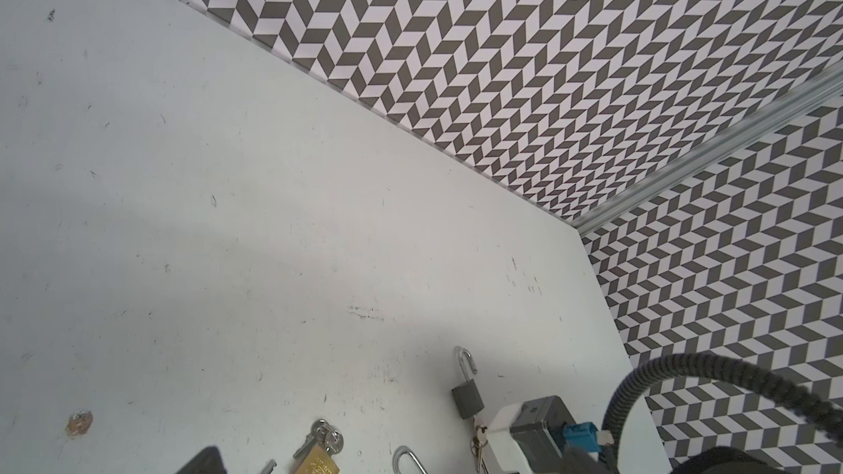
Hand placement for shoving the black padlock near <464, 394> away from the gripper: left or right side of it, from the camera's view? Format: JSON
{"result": "left"}

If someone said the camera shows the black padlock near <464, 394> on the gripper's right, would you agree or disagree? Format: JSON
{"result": "agree"}

